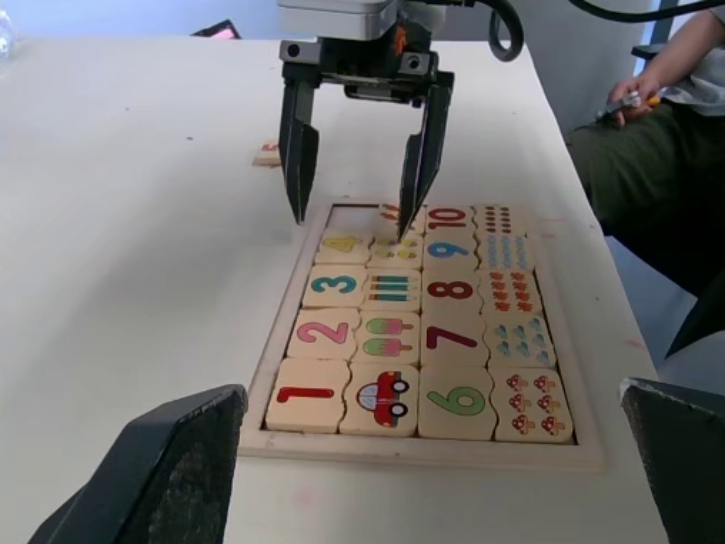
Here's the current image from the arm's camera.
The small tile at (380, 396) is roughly 0.03 m across.
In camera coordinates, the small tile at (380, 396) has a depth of 0.22 m.
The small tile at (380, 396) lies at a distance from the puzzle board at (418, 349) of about 0.03 m.
